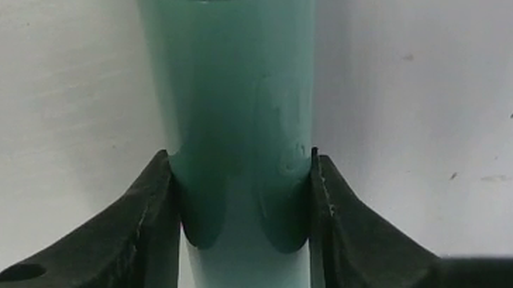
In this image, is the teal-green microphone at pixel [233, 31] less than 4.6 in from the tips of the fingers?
Yes.
